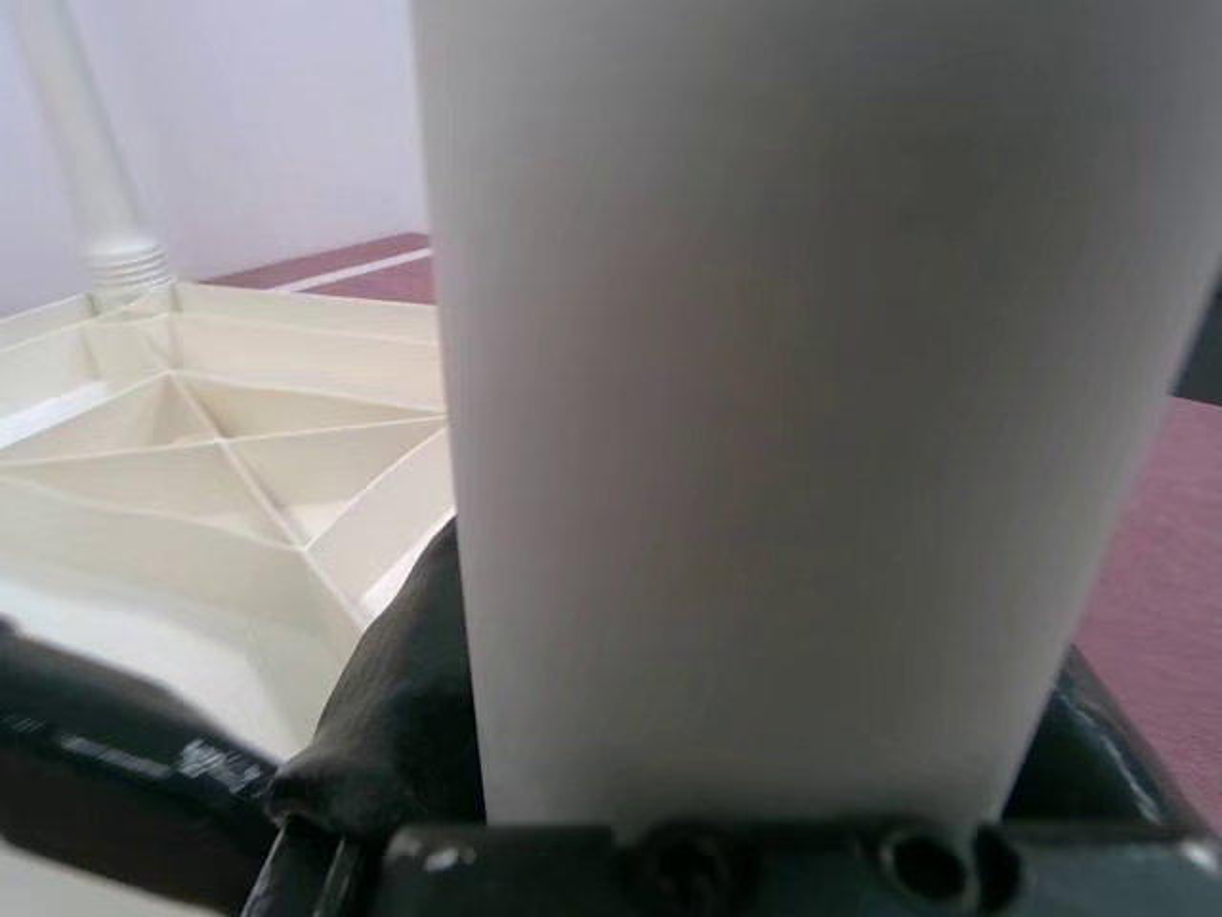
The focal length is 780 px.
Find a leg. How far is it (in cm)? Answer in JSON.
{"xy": [766, 381], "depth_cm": 5.0}
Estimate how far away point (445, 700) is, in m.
0.069
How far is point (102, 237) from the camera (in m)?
0.456
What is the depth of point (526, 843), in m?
0.057
